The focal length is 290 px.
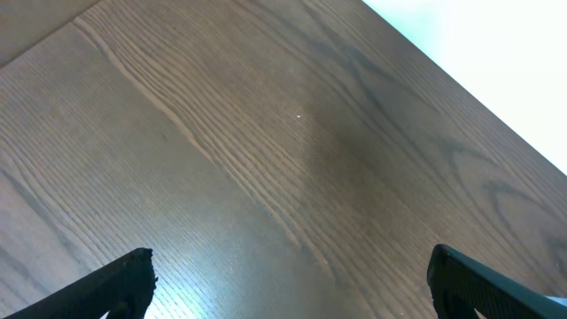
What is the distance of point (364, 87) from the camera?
44.1cm

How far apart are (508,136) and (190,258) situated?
19.95 inches

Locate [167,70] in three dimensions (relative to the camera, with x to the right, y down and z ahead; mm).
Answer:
(-168, -129, 412)

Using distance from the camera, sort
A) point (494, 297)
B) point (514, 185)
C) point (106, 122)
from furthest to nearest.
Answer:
point (514, 185) > point (106, 122) > point (494, 297)

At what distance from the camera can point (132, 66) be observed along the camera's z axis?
0.407m

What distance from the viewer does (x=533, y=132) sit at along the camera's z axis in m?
0.427

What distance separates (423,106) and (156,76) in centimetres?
40.1

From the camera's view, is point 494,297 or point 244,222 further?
point 244,222

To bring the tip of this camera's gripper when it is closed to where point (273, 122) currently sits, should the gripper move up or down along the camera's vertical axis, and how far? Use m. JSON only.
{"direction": "up", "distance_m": 0.087}

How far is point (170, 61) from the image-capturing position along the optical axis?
0.416 metres

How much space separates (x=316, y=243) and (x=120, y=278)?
324 mm

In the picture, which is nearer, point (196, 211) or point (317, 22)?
point (196, 211)

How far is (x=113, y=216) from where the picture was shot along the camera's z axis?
1.176 ft

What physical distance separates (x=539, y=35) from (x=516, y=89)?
0.087 m

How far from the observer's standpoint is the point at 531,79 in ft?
1.208

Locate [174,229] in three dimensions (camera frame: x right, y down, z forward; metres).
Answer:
(-0.140, 0.087, 0.363)

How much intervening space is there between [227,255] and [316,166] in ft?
0.549

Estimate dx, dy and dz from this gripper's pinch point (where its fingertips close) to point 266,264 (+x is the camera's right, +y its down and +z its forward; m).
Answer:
(-0.023, 0.099, 0.271)

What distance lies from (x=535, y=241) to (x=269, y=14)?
0.523m

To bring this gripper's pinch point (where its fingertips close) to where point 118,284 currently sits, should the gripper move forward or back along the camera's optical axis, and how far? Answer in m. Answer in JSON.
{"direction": "back", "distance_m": 0.019}

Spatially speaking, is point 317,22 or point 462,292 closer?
point 462,292

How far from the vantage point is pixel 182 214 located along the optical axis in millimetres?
368

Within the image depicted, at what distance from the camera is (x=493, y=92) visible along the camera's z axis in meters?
0.428

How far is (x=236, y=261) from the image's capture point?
36.3cm

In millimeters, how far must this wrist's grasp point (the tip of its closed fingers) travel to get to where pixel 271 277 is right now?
292

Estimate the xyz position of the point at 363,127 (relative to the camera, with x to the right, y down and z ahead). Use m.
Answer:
(0.117, -0.049, 0.426)

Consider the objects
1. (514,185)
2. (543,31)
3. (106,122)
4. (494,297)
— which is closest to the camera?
(494,297)
